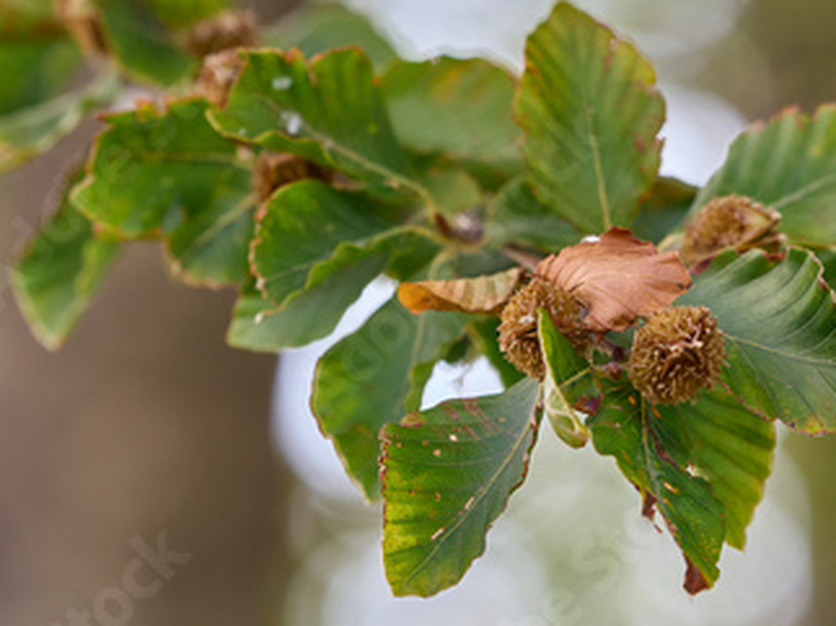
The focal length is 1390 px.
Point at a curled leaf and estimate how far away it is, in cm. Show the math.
Pixel: (617, 278)
Endpoints: (537, 272), (689, 283)
Apparent size = sqrt((689 - 537)**2 + (283 - 272)**2) = 152 px
Actual size ~ 3.1 cm
Distance from the camera = focal length * actual size / apparent size = 1390 * 3.1 / 152 = 28.3 cm
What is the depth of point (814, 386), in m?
0.29
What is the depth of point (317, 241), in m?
0.36
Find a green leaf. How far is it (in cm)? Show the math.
Pixel: (588, 120)
Endpoints: (565, 3), (604, 231)
Apparent size = sqrt((604 - 565)**2 + (231 - 3)**2) = 231 px
Actual size ~ 5.9 cm
Distance from the camera = focal length * actual size / apparent size = 1390 * 5.9 / 231 = 35.5 cm
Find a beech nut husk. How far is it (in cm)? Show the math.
Pixel: (529, 324)
Endpoints: (506, 355), (575, 298)
Apparent size = sqrt((575 - 506)**2 + (355 - 298)**2) = 89 px
Actual size ~ 1.9 cm
Distance from the camera = focal length * actual size / apparent size = 1390 * 1.9 / 89 = 29.7 cm
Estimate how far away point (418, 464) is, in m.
0.29
